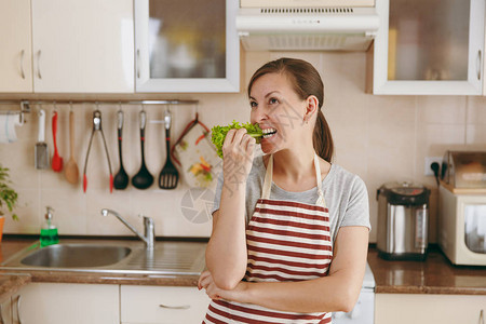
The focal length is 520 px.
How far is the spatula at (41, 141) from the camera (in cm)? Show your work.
Edge pixels: (42, 108), (42, 169)
True span across the view ≈ 30.5 cm
Span in pixels = 169 − 108 = 61 px
Distance from the camera = focal length × true span ÷ span in pixels = 520 × 30.5 ÷ 61 = 260.0 cm
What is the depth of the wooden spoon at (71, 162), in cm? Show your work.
Edge pixels: (71, 110), (71, 184)
True span across the view ≈ 37.6 cm
Span in pixels = 184 − 110 = 74 px
Distance from the camera = focal length × true span ÷ span in pixels = 520 × 37.6 ÷ 74 = 264.2 cm
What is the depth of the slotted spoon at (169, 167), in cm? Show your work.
Edge pixels: (168, 109), (168, 189)
True span across the view ≈ 40.0 cm
Span in pixels = 189 − 109 = 80 px
Distance from the camera = focal length × true span ÷ span in pixels = 520 × 40.0 ÷ 80 = 260.0 cm
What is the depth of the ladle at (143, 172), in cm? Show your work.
Edge pixels: (142, 109), (142, 189)
True span across the view ≈ 40.1 cm
Span in pixels = 189 − 109 = 80 px
Distance from the camera = focal length × true span ÷ span in pixels = 520 × 40.1 ÷ 80 = 260.6 cm
